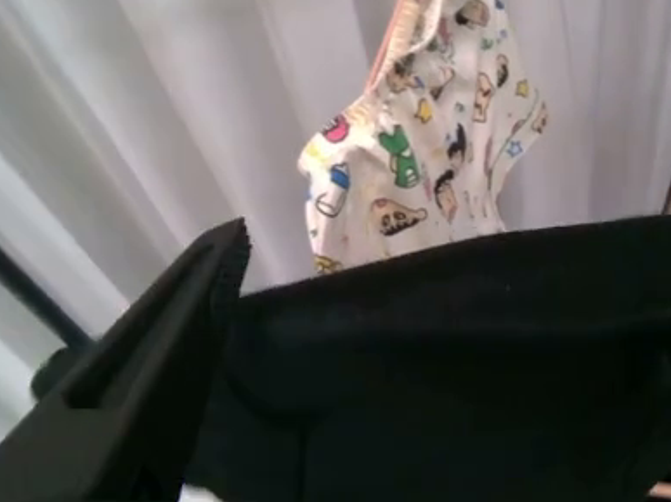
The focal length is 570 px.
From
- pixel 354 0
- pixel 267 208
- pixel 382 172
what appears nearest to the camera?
pixel 382 172

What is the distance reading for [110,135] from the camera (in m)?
1.053

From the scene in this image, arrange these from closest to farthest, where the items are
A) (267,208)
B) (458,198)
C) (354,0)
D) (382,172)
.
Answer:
(382,172), (458,198), (354,0), (267,208)

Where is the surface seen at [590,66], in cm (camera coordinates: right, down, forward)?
(48.8, -35.4, 102.1)

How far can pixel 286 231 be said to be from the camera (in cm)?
125.3

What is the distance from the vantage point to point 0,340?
133.3 cm

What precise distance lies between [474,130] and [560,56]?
52.3 centimetres

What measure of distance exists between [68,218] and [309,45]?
566 mm

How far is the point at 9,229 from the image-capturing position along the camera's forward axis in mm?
1152

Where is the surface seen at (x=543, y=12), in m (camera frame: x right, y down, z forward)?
(0.361, -0.413, 0.935)

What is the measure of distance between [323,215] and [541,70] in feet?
2.532

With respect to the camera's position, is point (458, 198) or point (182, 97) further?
point (182, 97)

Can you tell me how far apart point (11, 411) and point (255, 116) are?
974 mm

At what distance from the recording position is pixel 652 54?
101.0 centimetres

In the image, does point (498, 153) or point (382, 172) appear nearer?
point (382, 172)

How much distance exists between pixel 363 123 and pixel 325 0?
1.911ft

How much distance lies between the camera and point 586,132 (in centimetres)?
110.9

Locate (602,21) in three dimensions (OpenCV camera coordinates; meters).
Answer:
(0.481, -0.415, 0.957)

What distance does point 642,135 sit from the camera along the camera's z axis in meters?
1.108

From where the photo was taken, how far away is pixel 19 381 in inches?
55.94

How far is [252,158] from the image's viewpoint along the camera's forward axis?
111.9 cm

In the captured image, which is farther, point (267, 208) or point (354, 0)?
point (267, 208)

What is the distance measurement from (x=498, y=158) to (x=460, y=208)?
0.547 ft
